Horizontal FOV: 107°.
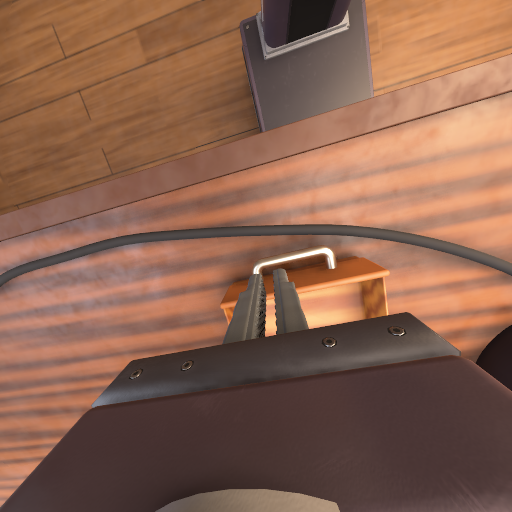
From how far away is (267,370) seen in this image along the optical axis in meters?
0.06

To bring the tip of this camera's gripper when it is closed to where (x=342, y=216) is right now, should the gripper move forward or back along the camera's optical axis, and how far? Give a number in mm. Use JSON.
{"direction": "forward", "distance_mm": 103}

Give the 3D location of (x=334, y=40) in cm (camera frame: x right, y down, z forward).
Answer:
(25.3, -69.5, 60.8)

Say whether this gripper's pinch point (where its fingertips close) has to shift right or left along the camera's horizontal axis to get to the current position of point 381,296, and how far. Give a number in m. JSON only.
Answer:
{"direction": "right", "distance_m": 0.150}

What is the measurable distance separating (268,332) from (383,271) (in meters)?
0.21

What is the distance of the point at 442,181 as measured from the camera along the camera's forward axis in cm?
26.5

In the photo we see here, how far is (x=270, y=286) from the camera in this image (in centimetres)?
24.1

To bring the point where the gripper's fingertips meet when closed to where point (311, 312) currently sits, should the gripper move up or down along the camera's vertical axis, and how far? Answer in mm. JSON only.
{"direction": "down", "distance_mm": 71}

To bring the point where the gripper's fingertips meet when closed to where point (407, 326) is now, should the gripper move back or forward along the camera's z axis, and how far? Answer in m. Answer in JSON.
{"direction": "back", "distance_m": 0.124}

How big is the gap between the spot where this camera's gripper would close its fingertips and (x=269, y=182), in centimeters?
16.7

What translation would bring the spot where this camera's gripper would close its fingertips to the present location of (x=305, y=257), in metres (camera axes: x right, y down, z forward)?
(0.051, -0.024, 0.062)

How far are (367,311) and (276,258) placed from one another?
0.598 ft

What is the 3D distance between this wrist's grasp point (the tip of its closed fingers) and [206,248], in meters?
0.17

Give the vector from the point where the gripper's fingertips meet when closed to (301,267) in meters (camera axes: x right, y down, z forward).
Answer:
(0.060, -0.008, 0.120)

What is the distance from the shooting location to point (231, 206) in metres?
0.29

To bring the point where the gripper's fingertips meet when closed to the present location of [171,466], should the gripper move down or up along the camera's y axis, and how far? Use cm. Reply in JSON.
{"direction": "down", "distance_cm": 1.8}

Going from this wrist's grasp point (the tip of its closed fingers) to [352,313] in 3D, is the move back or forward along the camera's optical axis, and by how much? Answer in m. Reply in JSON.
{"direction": "forward", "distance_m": 0.135}

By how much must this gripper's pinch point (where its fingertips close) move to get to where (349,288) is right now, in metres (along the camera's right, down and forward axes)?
(0.139, 0.027, 0.124)

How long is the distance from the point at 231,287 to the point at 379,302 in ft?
0.67

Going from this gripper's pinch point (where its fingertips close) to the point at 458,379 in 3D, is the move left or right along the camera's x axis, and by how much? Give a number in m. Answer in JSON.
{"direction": "right", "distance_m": 0.031}
